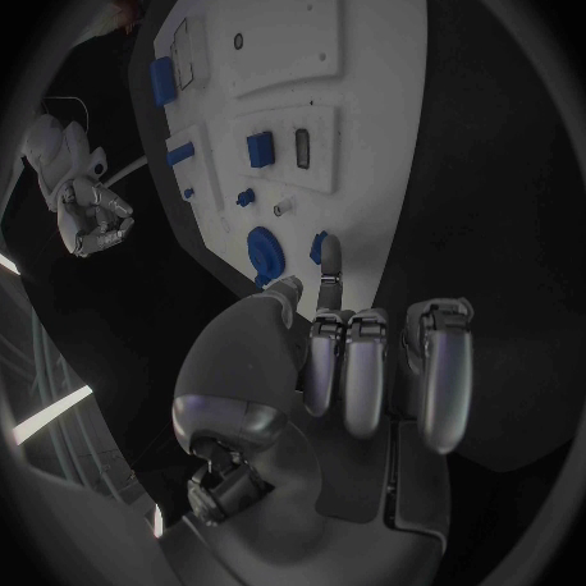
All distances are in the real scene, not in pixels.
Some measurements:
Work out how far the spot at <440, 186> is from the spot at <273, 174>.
Roughly 0.136m.

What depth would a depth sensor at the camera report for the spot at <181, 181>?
Roughly 0.265m.

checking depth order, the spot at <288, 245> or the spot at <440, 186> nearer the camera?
The spot at <440, 186>.

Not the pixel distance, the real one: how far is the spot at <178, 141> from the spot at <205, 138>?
Roughly 0.078m.

